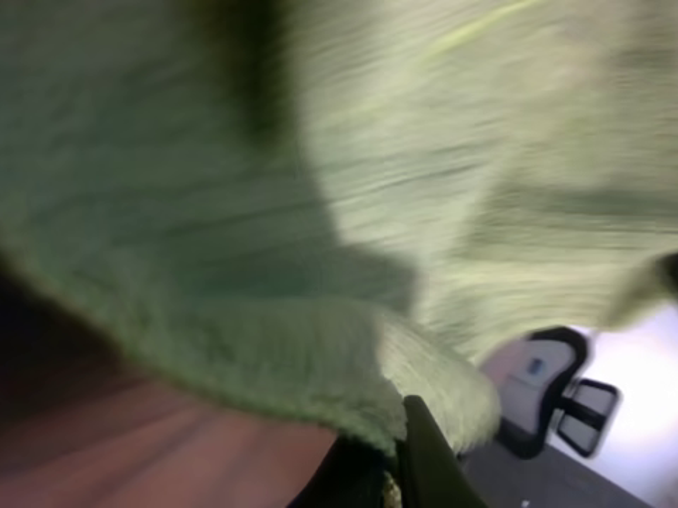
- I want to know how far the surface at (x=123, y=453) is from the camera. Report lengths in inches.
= 3.6
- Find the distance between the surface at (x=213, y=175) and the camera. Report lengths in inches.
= 3.3
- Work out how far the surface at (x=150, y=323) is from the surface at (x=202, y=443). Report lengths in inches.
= 1.8
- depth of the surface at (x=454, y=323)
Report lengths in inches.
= 8.0
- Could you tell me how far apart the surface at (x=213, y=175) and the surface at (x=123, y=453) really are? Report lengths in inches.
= 2.2
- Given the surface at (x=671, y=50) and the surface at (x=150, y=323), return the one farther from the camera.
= surface at (x=671, y=50)
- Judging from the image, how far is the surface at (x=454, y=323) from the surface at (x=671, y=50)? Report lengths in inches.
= 6.1
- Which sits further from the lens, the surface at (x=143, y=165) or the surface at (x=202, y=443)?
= surface at (x=202, y=443)
